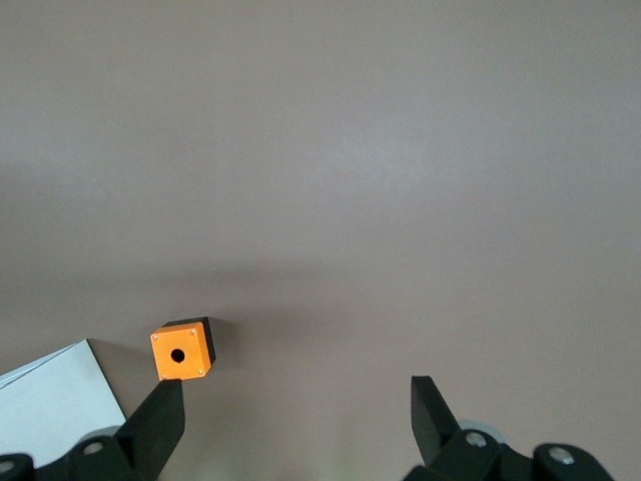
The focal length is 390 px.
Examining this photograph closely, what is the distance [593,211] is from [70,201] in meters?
0.851

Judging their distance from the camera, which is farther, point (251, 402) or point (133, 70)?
point (251, 402)

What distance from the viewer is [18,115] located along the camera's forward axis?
2.015ft

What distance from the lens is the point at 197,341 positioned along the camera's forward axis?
58.8cm

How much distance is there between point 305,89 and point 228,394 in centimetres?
52.1

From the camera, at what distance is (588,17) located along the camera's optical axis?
1.932 ft

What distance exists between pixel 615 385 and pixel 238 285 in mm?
660

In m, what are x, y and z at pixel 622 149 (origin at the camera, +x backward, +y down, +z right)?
(-0.610, -0.147, 0.476)

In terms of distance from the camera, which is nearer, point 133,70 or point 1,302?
point 133,70

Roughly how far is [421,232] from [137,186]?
465 millimetres

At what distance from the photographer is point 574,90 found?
60.1 cm

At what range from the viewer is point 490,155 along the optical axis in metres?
0.614

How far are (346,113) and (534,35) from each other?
1.028ft

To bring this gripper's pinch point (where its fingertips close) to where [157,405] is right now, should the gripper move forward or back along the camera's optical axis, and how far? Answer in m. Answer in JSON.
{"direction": "back", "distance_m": 0.035}

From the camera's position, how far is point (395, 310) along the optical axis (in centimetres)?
64.3

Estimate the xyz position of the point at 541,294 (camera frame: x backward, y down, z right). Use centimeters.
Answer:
(-63.8, 8.6, 36.2)

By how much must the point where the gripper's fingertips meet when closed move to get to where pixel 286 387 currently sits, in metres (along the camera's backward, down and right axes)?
(-0.496, 0.188, -0.050)

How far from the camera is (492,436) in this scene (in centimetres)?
10.6

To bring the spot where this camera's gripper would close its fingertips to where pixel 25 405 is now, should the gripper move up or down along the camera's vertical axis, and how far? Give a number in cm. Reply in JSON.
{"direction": "down", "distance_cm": 14.8}

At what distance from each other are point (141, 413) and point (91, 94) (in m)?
0.647

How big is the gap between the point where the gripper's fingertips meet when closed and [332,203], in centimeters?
47.7

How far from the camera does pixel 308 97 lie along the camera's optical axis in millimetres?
607

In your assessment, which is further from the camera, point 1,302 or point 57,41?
point 1,302

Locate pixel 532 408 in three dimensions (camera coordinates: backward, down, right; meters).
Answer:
(-0.660, 0.286, 0.360)

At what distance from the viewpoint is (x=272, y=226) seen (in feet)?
2.068
